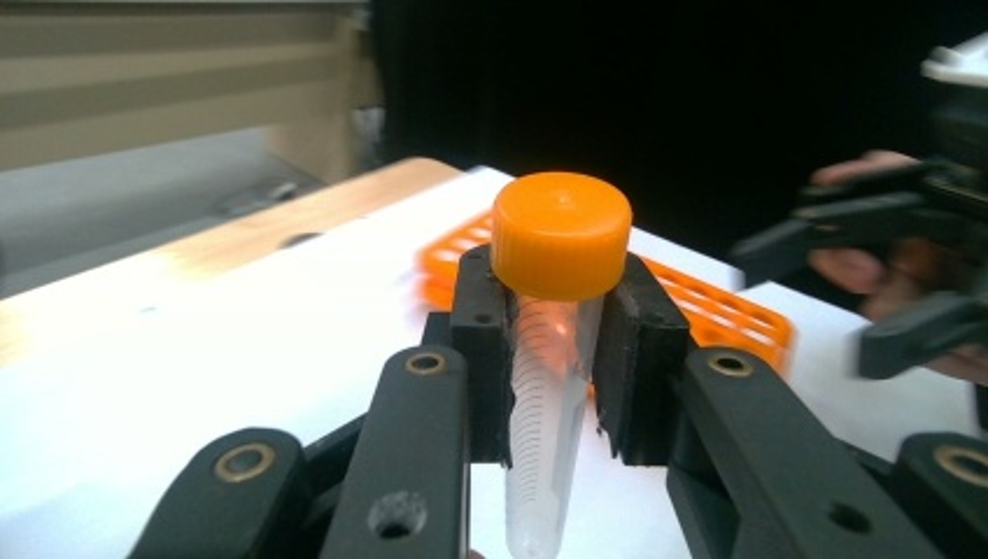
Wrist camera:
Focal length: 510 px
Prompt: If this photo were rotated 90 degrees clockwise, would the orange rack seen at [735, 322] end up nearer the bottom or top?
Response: Bottom.

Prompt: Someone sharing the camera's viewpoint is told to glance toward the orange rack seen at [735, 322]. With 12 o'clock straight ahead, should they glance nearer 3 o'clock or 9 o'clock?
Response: 3 o'clock.

